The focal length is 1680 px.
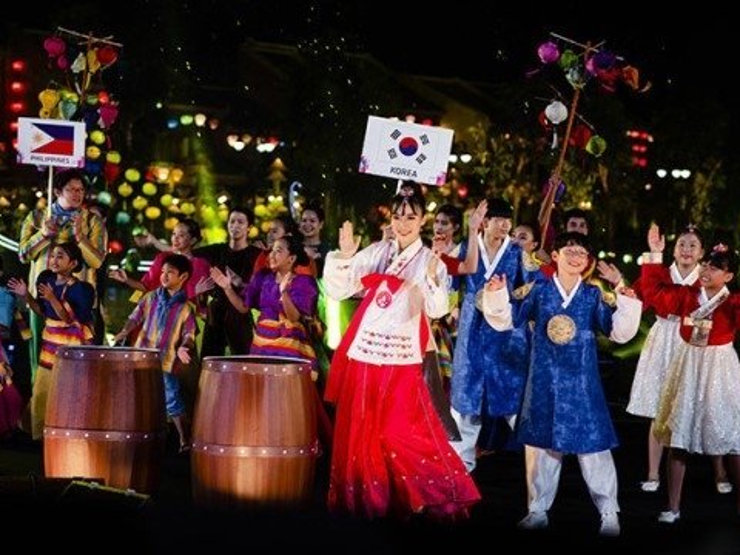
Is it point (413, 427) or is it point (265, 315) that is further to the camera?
point (265, 315)

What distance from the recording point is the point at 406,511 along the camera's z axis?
774 centimetres

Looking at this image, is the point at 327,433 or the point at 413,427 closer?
the point at 413,427

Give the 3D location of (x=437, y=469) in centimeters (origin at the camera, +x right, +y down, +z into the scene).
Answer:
(31, 89, 778)

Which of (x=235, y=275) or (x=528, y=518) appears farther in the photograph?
(x=235, y=275)

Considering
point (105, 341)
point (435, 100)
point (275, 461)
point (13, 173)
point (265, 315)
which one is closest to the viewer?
point (275, 461)

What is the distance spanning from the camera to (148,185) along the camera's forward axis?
86.0 ft

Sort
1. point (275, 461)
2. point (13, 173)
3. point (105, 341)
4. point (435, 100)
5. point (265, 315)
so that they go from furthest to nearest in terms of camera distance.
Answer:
point (435, 100)
point (13, 173)
point (105, 341)
point (265, 315)
point (275, 461)

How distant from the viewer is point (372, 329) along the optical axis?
7.83 m

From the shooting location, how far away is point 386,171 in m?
9.80

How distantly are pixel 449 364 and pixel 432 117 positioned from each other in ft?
111

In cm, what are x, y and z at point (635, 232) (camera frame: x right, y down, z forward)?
(645, -110, 4089)

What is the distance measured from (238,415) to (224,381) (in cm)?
16

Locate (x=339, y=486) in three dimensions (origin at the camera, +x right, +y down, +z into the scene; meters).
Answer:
(-0.14, 0.97, 7.83)

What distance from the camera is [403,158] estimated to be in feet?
32.4

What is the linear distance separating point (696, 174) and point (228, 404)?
36186 millimetres

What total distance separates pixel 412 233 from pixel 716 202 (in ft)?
123

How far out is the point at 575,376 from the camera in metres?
7.79

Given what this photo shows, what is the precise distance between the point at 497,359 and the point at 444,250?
0.82 meters

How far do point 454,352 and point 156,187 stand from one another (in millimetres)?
20414

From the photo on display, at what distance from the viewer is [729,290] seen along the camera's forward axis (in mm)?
8514

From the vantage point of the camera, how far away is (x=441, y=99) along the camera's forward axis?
4555cm

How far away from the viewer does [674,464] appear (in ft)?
27.2
